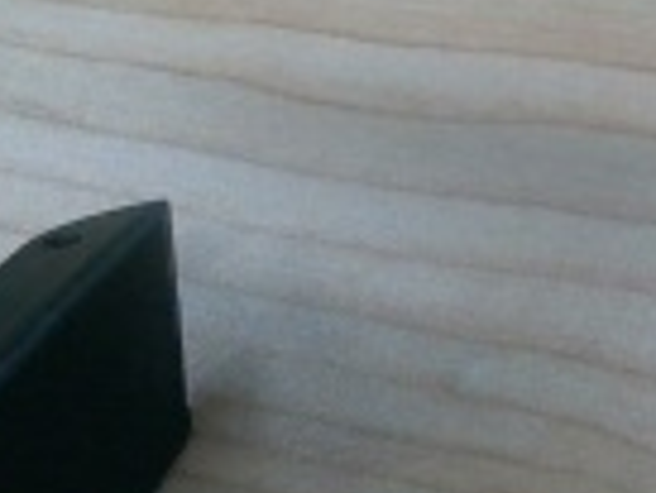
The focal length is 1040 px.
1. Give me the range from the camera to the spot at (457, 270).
13.6 cm
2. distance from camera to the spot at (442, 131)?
14.2 cm
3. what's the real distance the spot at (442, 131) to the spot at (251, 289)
3.3 cm
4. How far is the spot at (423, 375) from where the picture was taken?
13.2 cm
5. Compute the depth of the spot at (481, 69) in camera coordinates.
14.5 cm
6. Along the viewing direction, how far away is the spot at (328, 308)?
13.7 cm
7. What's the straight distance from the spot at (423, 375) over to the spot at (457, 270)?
1.5 cm
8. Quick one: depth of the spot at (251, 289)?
14.0 cm
